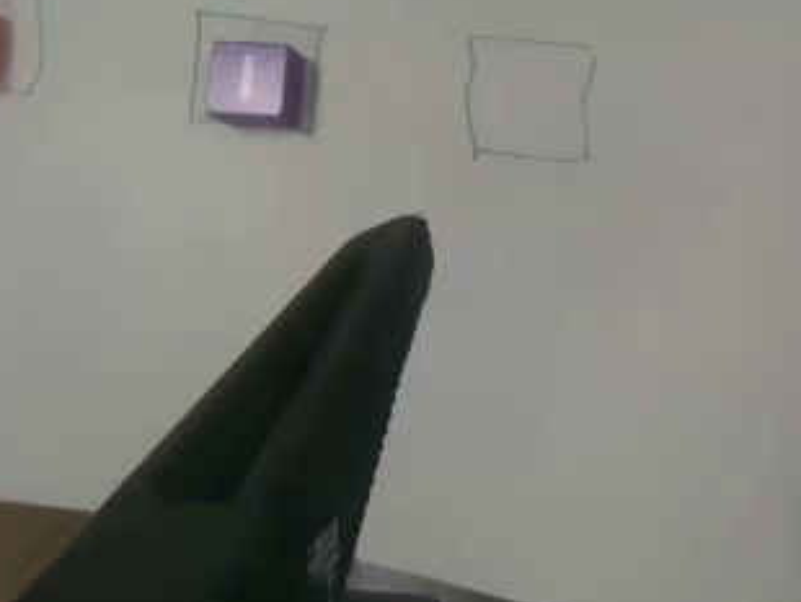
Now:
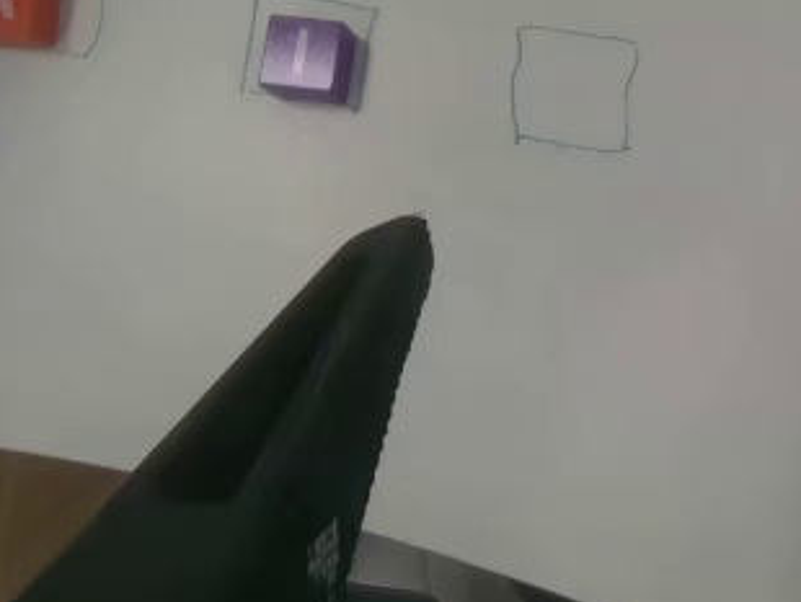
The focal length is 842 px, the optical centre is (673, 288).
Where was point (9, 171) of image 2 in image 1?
out of view
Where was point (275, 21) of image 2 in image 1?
[218, 47]
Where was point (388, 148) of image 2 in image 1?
[345, 170]
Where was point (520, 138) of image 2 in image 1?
[479, 151]
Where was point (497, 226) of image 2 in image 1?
[461, 243]
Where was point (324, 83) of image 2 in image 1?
[273, 108]
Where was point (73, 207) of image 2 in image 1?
[27, 250]
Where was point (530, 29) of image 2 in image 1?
[483, 39]
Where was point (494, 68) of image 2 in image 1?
[448, 81]
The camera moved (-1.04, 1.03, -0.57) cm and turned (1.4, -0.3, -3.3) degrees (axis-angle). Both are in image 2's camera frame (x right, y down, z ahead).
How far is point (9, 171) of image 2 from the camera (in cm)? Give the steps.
Same point in image 1: out of view, so can't triangulate
Depth: about 33.7 cm
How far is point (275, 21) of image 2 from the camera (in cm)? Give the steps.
Same point in image 1: (218, 47)
Lens distortion: small
Without the rotation = (218, 47) rotated by (-1.4, 0.3, 3.3) degrees = (241, 44)
Parallax in x = 241 - 275 = -34 px
Pixels from centre = 241 - 673 = -432 px
Depth = (focal length * move right - pixels from centre * move ahead) / parallax = (842 * (-1.04) - (-432) * (-0.57)) / (-34) = (-875.68 - 246.24) / (-34) = -1121.92 / (-34) = 33.0 cm
